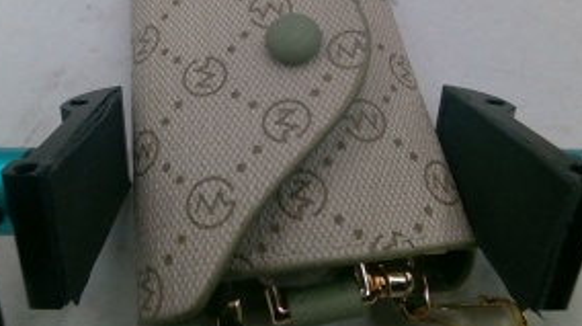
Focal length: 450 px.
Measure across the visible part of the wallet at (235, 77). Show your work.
Real size ≈ 5.7 cm
Edges: (133, 102), (398, 38)
Apparent size = √((398 - 133)² + (102 - 38)²) = 273 px
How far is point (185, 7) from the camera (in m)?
0.092
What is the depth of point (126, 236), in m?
0.094
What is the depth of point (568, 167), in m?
0.060
